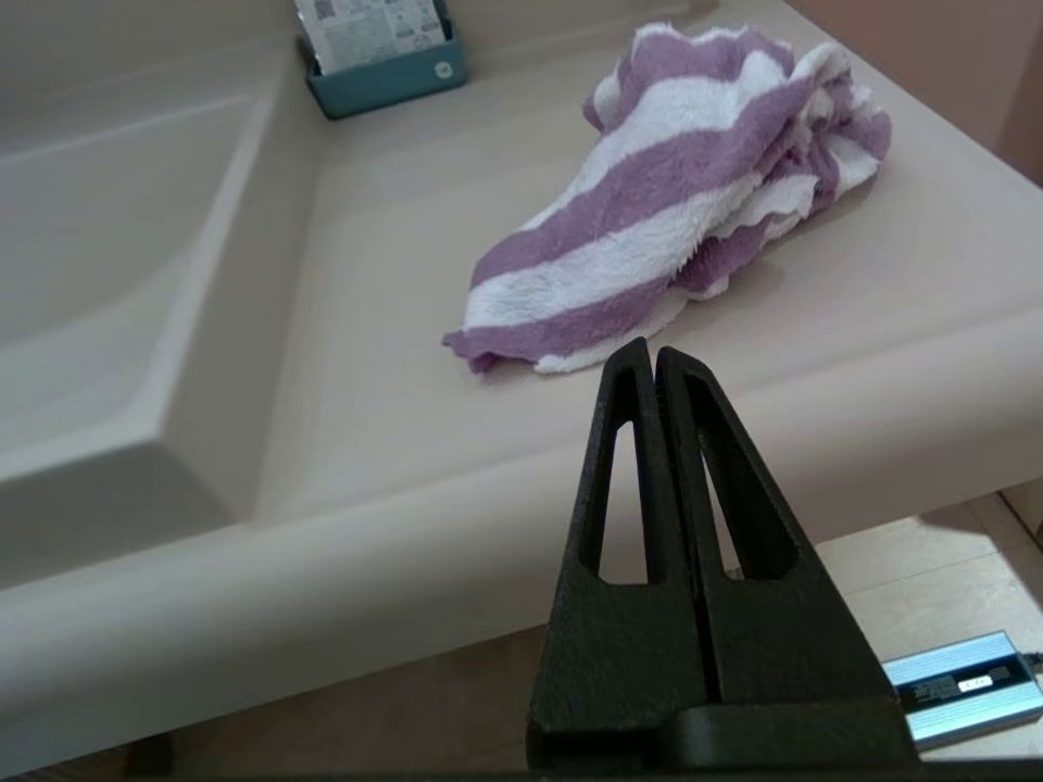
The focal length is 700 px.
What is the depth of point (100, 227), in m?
0.46
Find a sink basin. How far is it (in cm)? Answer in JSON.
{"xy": [111, 210], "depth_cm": 45.5}
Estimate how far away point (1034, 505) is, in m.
1.02
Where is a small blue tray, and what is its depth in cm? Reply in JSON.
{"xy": [376, 85], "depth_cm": 50.7}
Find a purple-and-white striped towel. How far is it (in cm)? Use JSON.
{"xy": [743, 131], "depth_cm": 28.3}
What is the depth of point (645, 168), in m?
0.29
